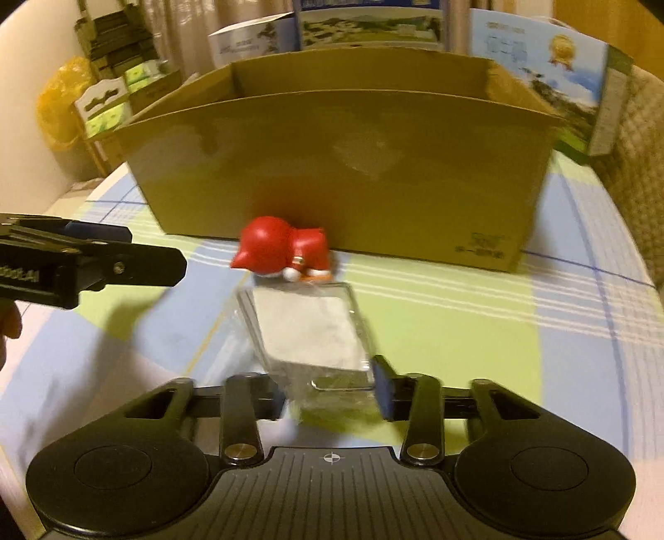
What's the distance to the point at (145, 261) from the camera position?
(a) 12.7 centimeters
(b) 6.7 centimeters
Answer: (a)
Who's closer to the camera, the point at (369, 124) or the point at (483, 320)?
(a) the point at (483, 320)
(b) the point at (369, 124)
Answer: (b)
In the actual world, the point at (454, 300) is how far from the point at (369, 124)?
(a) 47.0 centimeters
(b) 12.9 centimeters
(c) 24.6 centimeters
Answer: (b)
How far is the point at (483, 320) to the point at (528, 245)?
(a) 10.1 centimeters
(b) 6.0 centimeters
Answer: (a)
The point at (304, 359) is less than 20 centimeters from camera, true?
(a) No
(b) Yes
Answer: (b)
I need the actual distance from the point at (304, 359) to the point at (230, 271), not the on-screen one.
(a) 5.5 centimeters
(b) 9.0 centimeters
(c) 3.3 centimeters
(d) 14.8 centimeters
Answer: (d)
